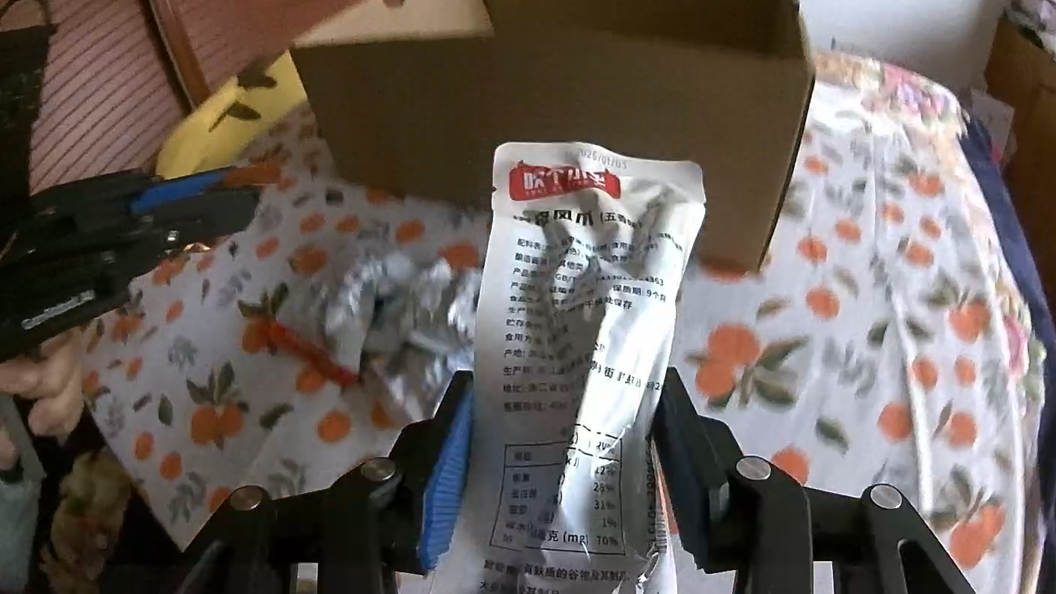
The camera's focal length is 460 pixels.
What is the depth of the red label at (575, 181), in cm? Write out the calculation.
True size ≈ 3.8 cm
Opposite edges: (509, 181), (619, 181)
Size in pixels = 619 − 509 = 110 px
Distance = focal length × true size / size in pixels = 460 × 3.8 / 110 = 15.9 cm
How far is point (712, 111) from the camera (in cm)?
18.3
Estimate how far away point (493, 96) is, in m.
0.218
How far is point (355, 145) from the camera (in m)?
0.289
